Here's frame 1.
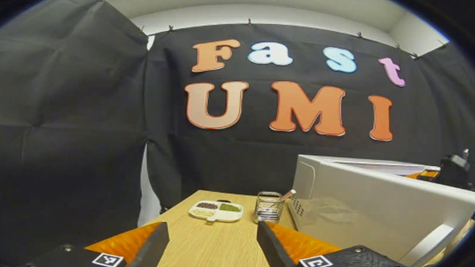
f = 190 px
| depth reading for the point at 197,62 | 99.4 centimetres |
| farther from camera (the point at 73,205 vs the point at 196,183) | the point at 196,183 |
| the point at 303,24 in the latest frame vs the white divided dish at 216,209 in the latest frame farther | the point at 303,24 in the latest frame |
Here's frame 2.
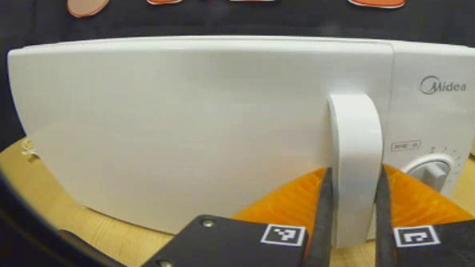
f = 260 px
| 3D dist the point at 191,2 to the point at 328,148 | 64.8 centimetres |
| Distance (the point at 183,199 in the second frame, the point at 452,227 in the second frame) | 16.4 centimetres |
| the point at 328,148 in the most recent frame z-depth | 13.4 centimetres |
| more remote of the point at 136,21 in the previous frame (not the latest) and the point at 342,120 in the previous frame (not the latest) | the point at 136,21 in the previous frame (not the latest) |
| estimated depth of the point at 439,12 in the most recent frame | 47.7 centimetres |
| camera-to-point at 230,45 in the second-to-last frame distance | 97.8 centimetres |
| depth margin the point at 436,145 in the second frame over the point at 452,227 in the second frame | 6.8 centimetres |
